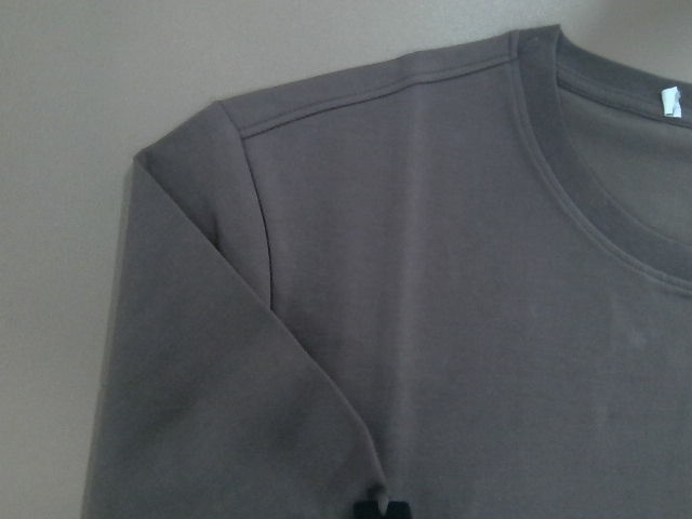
From the viewpoint of this photo, the surface at (112, 194) is 19.1 centimeters away.
Checking the surface at (17, 350) against the surface at (569, 115), the farther from the camera turns out to be the surface at (569, 115).
The distance of the surface at (112, 194) from the surface at (51, 171) is about 2.4 centimeters.
The distance from the surface at (478, 489) to the surface at (569, 115) is 16.9 centimeters.
In this image, the depth of the surface at (478, 489) is roughly 19.8 centimeters.
The direct distance between the surface at (359, 329) and the surface at (17, 350) works out to 12.3 centimeters.
The camera is separated from the surface at (359, 329) by 19.9 centimeters.
The surface at (51, 171) lies at roughly 18.8 centimeters from the camera.
